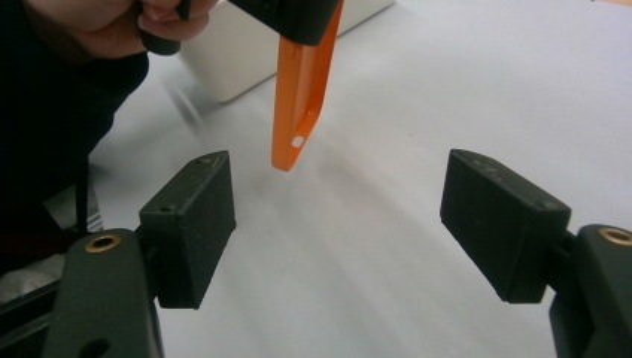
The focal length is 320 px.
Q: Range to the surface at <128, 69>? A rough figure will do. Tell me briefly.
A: 27 centimetres from the camera.
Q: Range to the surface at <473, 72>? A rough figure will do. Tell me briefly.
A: 30 centimetres from the camera.
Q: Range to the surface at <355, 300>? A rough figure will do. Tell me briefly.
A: 19 centimetres from the camera.
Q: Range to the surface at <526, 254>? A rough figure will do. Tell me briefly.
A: 7 centimetres from the camera.
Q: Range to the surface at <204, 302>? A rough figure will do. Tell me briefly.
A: 21 centimetres from the camera.
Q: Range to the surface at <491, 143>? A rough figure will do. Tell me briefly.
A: 24 centimetres from the camera.
